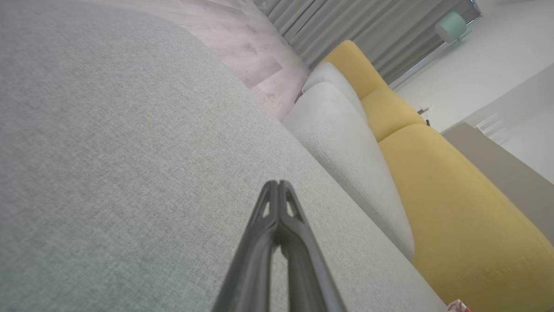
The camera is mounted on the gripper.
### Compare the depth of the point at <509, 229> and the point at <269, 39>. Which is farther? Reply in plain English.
When the point at <509, 229> and the point at <269, 39> are compared by camera distance, the farther is the point at <269, 39>.

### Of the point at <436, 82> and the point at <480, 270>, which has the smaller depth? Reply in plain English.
Between the point at <436, 82> and the point at <480, 270>, the one more in the foreground is the point at <480, 270>.

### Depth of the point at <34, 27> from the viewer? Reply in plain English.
The camera sees the point at <34, 27> at a depth of 16.7 cm.

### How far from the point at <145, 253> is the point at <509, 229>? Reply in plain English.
Measured point to point, the point at <509, 229> and the point at <145, 253> are 96.3 cm apart.

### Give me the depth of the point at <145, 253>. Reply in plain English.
The distance from the camera to the point at <145, 253> is 12.4 cm.

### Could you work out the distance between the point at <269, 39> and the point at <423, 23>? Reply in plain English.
The direct distance between the point at <269, 39> and the point at <423, 23> works out to 206.2 cm.

